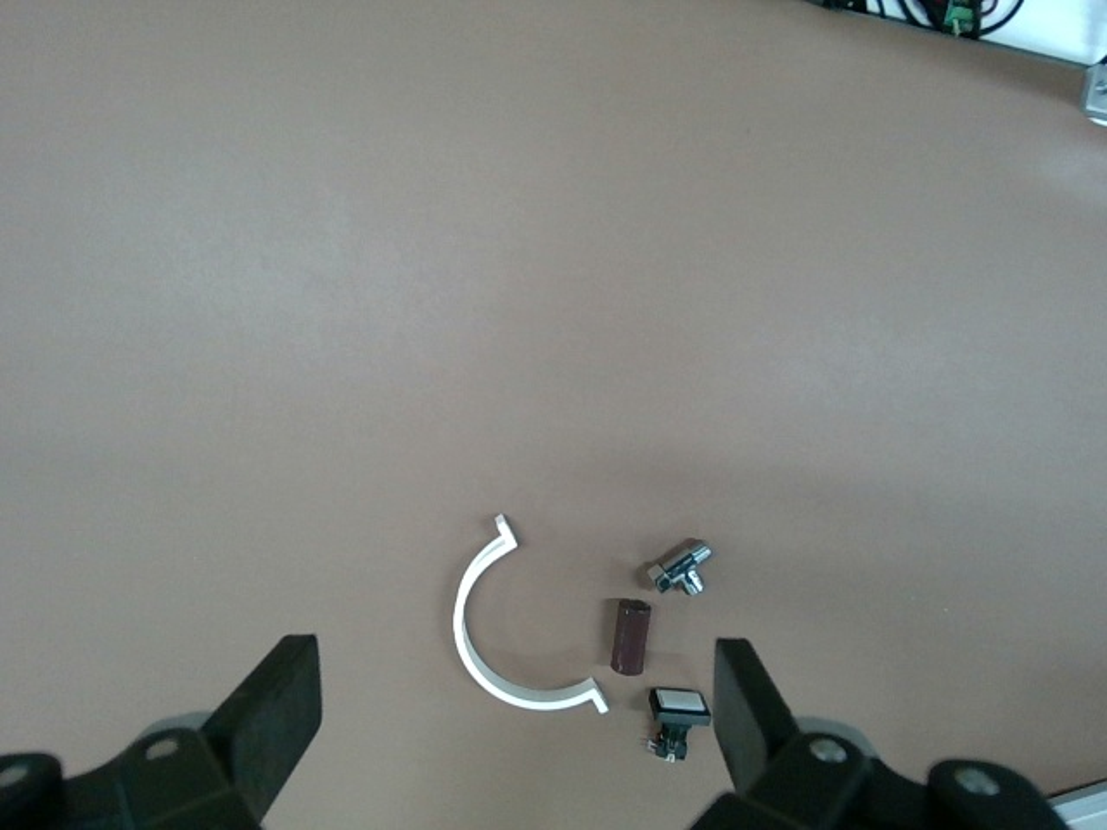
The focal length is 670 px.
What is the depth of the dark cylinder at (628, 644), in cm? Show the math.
Actual size ≈ 6.5 cm
Endpoints: (625, 672), (635, 601)
Apparent size = √((635 − 625)² + (672 − 601)²) = 72 px
Distance = focal length × actual size ÷ apparent size = 670 × 6.5 ÷ 72 = 60.5 cm
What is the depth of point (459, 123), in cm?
56.5
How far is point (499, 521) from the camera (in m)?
0.587
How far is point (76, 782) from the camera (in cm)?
10.5
